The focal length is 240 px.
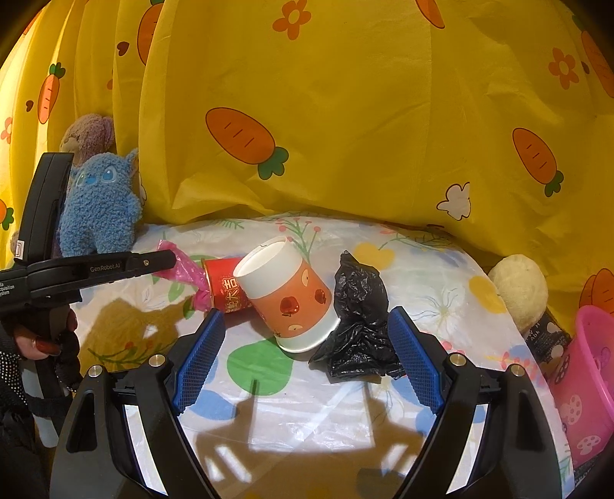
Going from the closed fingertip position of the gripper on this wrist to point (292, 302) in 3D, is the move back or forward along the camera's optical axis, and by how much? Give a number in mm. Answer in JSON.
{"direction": "forward", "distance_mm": 44}

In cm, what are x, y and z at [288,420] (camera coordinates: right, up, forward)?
(-1.3, -12.9, 14.8)

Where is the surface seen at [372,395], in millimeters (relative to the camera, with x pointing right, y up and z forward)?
(57, -121, 167)

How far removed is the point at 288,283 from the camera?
0.567 ft

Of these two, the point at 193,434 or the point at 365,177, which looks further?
the point at 365,177

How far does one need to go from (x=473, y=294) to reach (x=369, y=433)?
226 mm

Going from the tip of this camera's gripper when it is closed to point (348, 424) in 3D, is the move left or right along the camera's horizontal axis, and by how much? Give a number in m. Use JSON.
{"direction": "right", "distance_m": 0.032}

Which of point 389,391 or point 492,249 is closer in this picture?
point 389,391

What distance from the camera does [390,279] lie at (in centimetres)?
28.8

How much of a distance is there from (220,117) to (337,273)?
328 millimetres

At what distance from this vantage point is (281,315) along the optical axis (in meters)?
0.172

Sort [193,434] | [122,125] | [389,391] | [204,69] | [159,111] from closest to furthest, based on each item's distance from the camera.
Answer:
[193,434] → [389,391] → [159,111] → [204,69] → [122,125]

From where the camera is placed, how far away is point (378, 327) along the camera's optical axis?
18.1cm

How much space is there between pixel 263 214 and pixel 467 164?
0.349 meters

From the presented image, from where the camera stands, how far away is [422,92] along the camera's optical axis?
0.676ft

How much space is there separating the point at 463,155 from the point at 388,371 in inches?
11.15

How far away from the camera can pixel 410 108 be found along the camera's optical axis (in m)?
0.226

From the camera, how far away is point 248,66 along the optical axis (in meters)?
0.291

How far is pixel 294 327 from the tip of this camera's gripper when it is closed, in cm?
5.2

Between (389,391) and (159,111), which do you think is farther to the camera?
(159,111)

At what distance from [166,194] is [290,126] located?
0.729 feet

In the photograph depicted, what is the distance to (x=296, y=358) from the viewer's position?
20.0 cm

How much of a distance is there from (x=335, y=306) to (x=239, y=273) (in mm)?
82

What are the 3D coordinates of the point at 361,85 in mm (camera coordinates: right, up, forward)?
(70, 206, 237)

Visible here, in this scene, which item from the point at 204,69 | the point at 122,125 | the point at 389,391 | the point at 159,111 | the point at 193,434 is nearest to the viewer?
the point at 193,434

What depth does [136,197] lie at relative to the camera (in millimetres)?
337

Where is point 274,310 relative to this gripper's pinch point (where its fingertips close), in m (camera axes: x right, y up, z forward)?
(-0.024, -0.007, 0.042)
